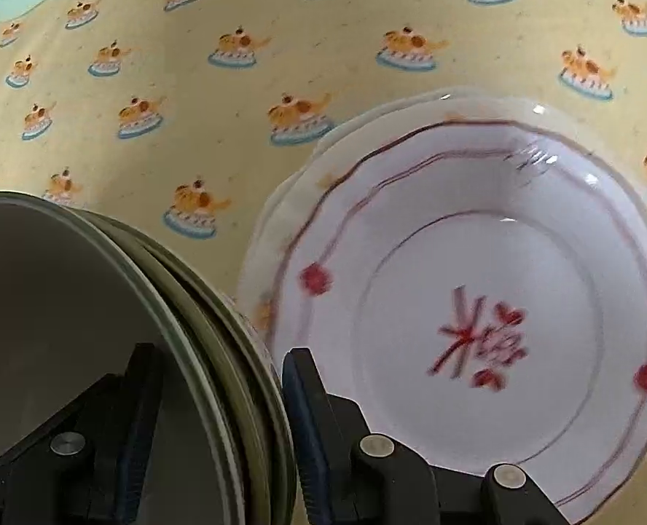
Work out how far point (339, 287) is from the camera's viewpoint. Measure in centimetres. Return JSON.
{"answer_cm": 19.1}
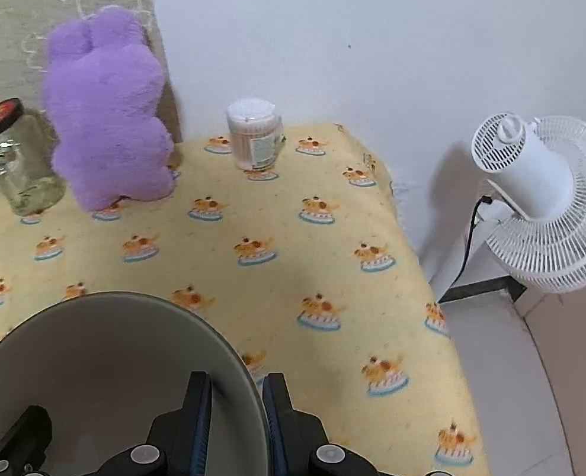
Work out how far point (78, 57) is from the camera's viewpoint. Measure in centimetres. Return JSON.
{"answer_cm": 30.1}
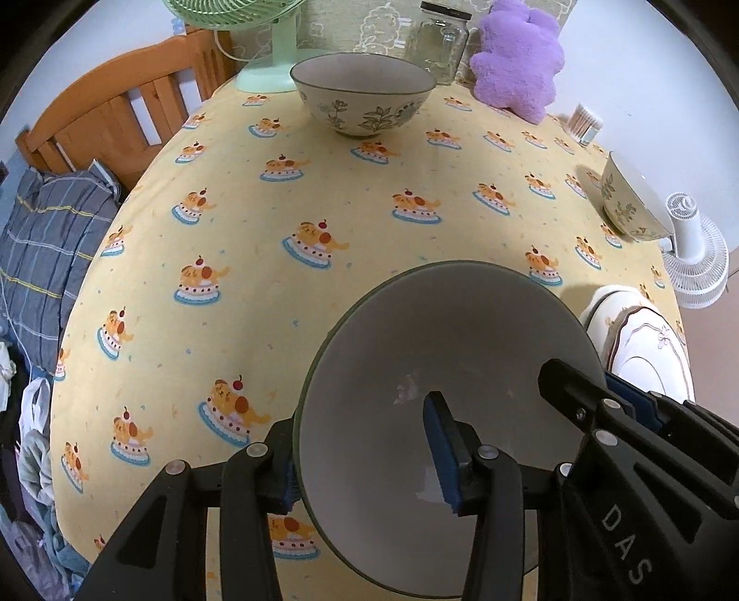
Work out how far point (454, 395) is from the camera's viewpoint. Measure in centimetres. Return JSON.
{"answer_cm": 13.1}
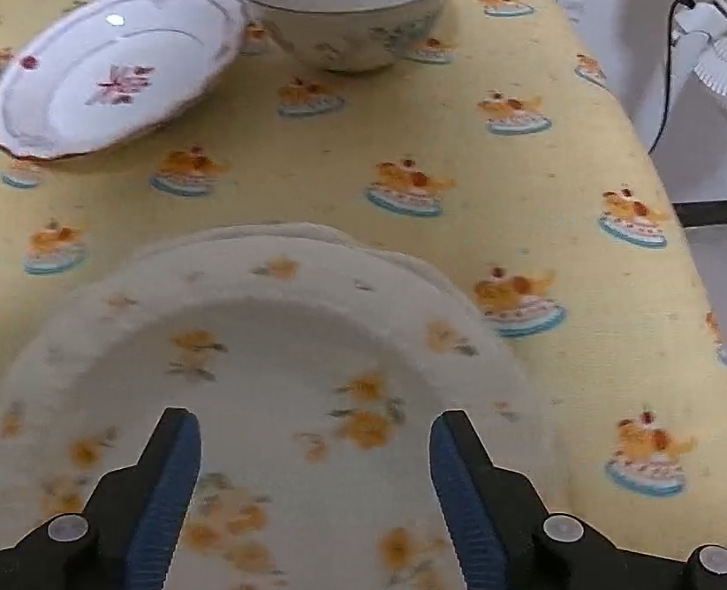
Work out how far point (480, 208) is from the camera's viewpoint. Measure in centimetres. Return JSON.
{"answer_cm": 25.4}
